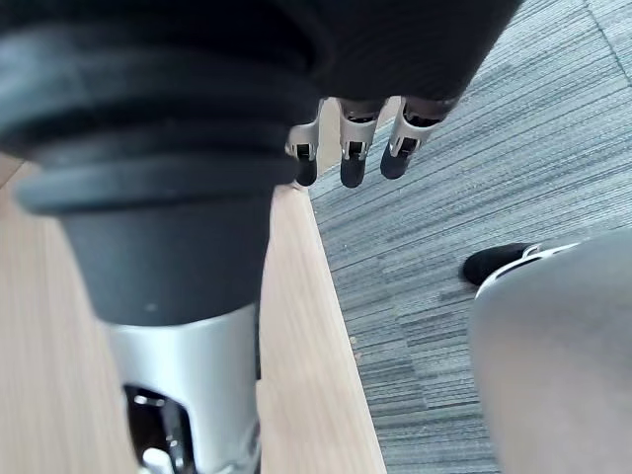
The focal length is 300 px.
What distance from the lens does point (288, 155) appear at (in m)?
0.066

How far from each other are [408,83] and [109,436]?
38.9 cm

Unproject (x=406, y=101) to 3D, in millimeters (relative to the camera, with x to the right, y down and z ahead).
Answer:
(38, -57, 114)

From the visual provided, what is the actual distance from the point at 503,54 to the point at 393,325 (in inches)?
21.80

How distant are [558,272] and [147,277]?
0.176 metres

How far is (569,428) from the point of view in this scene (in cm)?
11.8

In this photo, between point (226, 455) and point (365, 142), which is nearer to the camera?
point (226, 455)

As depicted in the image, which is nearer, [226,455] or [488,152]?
[226,455]

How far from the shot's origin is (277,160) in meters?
0.062

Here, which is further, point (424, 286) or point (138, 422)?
point (424, 286)

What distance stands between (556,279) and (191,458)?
167mm

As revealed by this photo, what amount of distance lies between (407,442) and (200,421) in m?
0.638

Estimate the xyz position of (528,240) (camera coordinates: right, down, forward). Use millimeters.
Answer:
(378, -14, 503)

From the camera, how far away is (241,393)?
6.5 cm

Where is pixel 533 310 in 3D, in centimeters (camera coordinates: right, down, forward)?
(10.9, 3.0, 14.1)

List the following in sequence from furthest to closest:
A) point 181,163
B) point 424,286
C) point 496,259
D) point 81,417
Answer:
point 424,286 > point 496,259 > point 81,417 > point 181,163

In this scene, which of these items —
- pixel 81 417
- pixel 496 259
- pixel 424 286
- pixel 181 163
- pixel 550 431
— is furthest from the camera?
pixel 424 286

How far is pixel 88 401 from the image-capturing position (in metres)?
0.311

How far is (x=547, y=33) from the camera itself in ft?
1.688

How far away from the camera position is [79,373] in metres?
0.321

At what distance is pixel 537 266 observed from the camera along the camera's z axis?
0.156 m

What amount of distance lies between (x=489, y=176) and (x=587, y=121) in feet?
0.541

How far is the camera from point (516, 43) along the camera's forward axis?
1.756 ft
